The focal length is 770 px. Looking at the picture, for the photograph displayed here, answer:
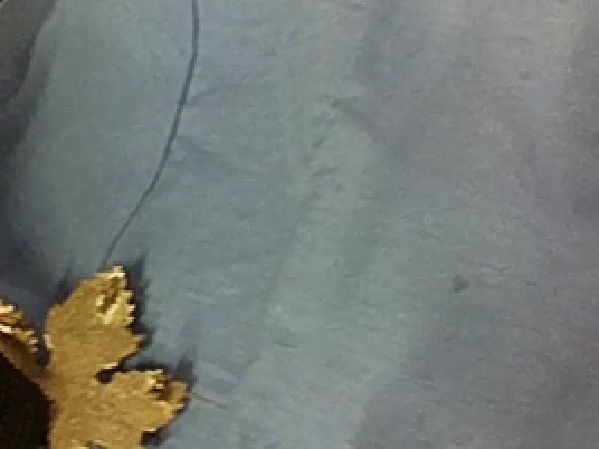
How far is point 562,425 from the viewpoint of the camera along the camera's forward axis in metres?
0.121

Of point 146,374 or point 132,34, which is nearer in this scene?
point 146,374

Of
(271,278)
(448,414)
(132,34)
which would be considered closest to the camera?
(448,414)

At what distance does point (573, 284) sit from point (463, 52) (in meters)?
0.052

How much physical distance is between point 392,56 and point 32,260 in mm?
100

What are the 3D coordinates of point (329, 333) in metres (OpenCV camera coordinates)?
(0.006, 0.021, 0.144)

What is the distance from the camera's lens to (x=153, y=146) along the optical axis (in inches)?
7.12

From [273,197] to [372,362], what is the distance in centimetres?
4.3

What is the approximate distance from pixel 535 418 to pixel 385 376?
0.028 metres

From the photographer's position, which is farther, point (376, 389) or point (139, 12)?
point (139, 12)

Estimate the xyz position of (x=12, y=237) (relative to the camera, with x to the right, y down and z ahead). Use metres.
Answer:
(-0.074, 0.004, 0.189)

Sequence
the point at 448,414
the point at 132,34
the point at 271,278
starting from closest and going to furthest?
the point at 448,414
the point at 271,278
the point at 132,34

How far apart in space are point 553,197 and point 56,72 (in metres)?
0.135

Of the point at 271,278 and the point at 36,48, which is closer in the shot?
the point at 271,278

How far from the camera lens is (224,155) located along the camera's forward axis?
0.559 feet

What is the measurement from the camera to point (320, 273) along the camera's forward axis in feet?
0.487

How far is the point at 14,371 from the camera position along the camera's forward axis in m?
0.149

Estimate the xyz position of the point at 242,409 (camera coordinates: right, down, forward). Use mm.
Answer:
(-11, 37, 150)

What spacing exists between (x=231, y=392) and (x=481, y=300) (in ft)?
0.178

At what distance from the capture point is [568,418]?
0.398 ft

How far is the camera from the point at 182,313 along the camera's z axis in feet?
0.543

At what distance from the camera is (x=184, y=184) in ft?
0.573

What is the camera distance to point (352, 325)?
143mm
